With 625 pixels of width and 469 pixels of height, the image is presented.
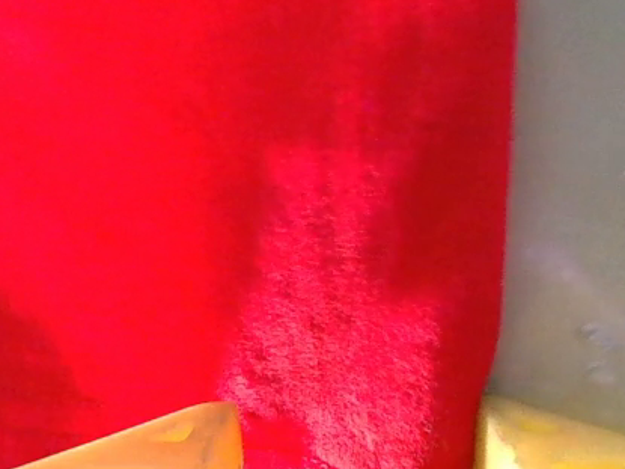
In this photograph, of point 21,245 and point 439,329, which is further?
point 21,245

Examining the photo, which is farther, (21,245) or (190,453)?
(21,245)

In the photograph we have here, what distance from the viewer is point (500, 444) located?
0.074 m

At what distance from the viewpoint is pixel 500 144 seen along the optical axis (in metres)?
0.074

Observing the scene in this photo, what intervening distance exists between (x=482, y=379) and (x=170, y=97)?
0.216 ft

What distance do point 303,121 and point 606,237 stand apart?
45 millimetres

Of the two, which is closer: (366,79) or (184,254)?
(366,79)

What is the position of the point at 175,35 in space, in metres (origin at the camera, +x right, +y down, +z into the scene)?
(-0.021, -0.031, 0.091)

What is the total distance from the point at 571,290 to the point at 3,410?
5.11 inches

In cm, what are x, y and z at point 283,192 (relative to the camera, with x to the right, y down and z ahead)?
(-0.4, -0.7, 9.3)

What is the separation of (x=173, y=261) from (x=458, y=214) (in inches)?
2.08

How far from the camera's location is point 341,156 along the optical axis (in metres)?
0.085

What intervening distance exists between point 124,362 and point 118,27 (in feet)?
0.215

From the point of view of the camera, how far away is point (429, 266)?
8.4cm

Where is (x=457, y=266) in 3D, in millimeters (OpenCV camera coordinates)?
(21, 4, 83)

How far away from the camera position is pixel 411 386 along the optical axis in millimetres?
91

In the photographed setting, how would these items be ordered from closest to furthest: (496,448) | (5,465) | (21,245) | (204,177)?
(496,448) < (204,177) < (21,245) < (5,465)

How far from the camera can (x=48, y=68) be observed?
105 mm

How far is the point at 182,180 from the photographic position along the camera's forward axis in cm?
10.0

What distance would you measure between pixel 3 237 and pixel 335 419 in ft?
0.262

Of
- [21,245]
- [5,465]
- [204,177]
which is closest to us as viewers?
[204,177]

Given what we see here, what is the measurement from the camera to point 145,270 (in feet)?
0.364

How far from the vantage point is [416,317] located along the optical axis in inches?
3.43
